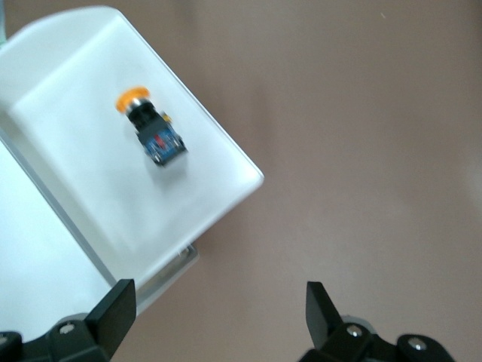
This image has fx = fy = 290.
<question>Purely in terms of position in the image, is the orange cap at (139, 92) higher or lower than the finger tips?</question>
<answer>Higher</answer>
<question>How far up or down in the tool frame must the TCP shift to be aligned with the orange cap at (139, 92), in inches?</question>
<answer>Up by 5.4 inches</answer>
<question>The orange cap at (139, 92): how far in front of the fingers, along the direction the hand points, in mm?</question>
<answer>157 millimetres</answer>
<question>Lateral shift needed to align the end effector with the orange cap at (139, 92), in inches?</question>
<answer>Left by 3.8 inches</answer>
